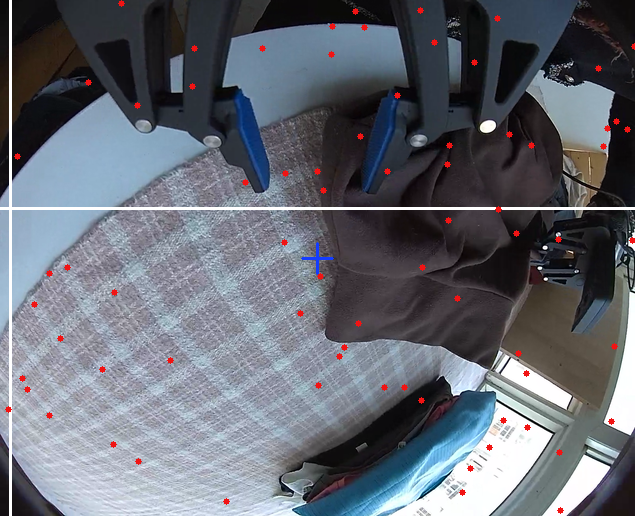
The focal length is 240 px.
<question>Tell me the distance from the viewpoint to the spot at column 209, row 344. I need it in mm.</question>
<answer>120mm.</answer>
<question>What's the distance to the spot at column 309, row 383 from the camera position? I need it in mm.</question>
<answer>162mm.</answer>
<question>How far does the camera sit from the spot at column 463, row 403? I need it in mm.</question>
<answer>231mm.</answer>
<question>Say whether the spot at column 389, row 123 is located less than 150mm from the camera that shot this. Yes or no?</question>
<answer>Yes.</answer>
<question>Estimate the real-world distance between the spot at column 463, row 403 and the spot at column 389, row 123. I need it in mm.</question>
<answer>338mm.</answer>
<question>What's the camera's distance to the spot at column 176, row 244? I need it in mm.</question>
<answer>102mm.</answer>
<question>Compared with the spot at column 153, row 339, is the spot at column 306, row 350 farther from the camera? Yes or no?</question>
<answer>Yes.</answer>
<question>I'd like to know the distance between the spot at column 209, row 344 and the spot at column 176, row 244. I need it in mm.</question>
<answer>59mm.</answer>
